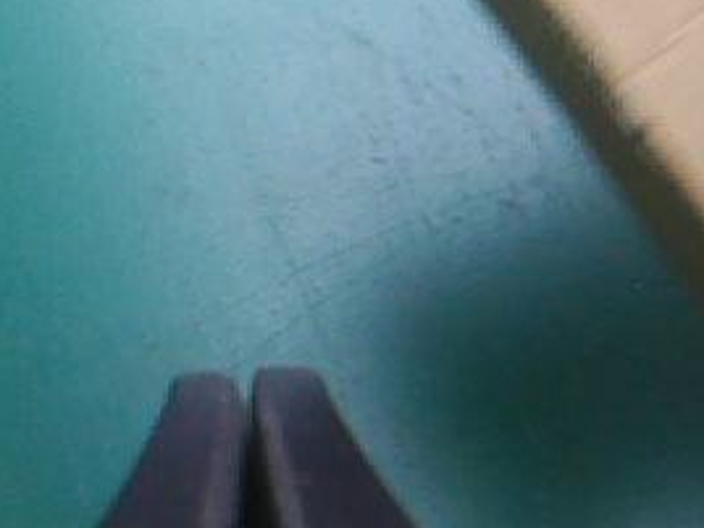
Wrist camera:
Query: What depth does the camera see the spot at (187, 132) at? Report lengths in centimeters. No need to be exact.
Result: 46 centimeters.
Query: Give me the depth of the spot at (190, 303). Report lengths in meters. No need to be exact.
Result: 0.43 meters.
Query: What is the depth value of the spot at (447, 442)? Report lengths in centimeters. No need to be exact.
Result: 41 centimeters.
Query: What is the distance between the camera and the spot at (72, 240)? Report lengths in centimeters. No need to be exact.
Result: 44 centimeters.
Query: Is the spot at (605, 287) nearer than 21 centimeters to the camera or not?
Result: Nope.
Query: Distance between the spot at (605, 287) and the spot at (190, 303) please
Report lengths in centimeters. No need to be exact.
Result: 13 centimeters.
